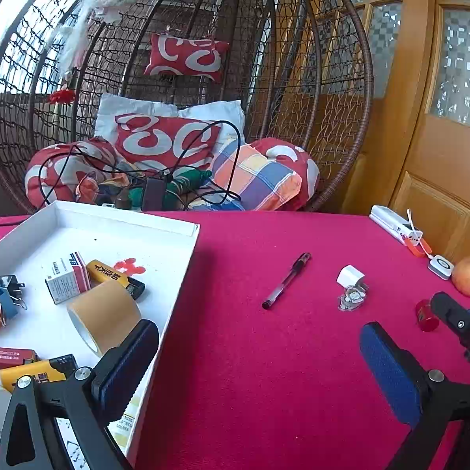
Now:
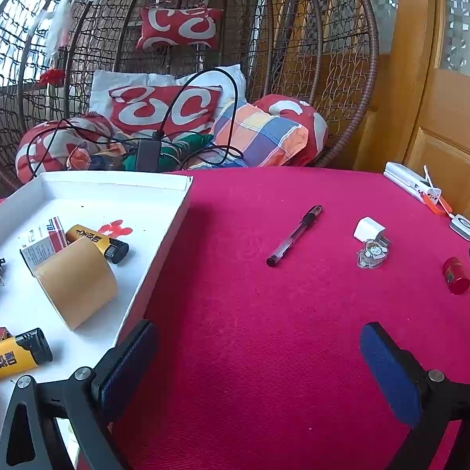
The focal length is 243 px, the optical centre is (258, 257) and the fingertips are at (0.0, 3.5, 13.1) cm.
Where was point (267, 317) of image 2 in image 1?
[263, 351]
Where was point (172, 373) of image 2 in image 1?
[187, 393]
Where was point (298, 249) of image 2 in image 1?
[288, 294]
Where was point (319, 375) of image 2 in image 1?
[308, 398]
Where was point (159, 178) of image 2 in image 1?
[169, 222]
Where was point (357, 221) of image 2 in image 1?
[340, 269]
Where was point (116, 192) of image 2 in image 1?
[128, 230]
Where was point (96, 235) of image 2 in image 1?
[114, 272]
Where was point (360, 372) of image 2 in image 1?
[344, 396]
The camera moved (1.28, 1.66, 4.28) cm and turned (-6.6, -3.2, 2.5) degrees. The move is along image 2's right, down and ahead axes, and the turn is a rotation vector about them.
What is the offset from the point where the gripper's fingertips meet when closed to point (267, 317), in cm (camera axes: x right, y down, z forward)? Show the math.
Same point in image 1: (263, 351)
Lens distortion: small
Without the rotation = (263, 351) rotated by (6.6, 3.2, -2.5) degrees = (280, 320)
Disparity in x = 280 - 267 = 13 px
Pixels from centre = 280 - 258 = 22 px
Depth = (focal length * move right - pixels from centre * move ahead) / disparity = (243 * 1.28 - 22 * 4.28) / 13 = (311.04 - 94.16) / 13 = 216.88 / 13 = 16.7 cm
Right of the camera = (x - centre x) * depth / focal length = (267 - 258) * 16.7 / 243 = 0.6 cm
Down from the camera = (y - centre y) * depth / focal length = (317 - 257) * 16.7 / 243 = 4.1 cm
From the fingertips = (right, down, depth) - fingertips = (0.6, 4.1, 16.7) - (0.0, 3.5, 13.1) = (0.6, 0.6, 3.6) cm
Is that point where the fingertips would close? no
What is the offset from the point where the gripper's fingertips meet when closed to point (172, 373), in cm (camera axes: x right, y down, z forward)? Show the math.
Same point in image 1: (187, 393)
Lens distortion: significant, but it mostly cancels in the depth
Without the rotation = (187, 393) rotated by (6.6, 3.2, -2.5) degrees = (210, 359)
Disparity in x = 210 - 172 = 38 px
Pixels from centre = 210 - 258 = -48 px
Depth = (focal length * move right - pixels from centre * move ahead) / disparity = (243 * 1.28 - (-48) * 4.28) / 38 = (311.04 - (-205.44)) / 38 = 516.48 / 38 = 13.6 cm
Right of the camera ~ -5.5 cm
Down from the camera ~ 7.4 cm
From the fingertips = (right, down, depth) - fingertips = (-5.5, 7.4, 13.6) - (0.0, 3.5, 13.1) = (-5.5, 3.9, 0.5) cm
Is that point where the fingertips would close? no
